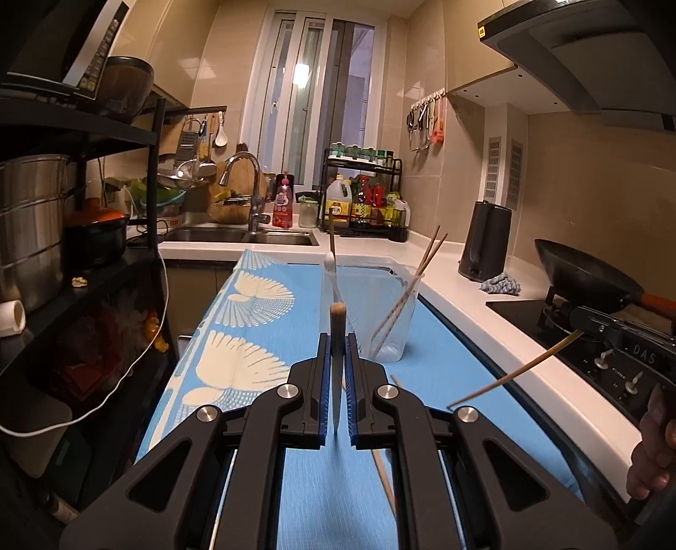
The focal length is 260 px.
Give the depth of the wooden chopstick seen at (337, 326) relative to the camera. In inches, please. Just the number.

4.5

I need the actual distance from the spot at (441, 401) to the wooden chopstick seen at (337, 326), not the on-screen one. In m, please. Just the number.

0.301

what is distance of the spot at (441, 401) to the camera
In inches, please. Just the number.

12.7

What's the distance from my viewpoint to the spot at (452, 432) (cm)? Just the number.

6.0

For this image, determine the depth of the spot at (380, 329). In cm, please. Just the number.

39.5

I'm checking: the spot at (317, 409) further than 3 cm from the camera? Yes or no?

yes

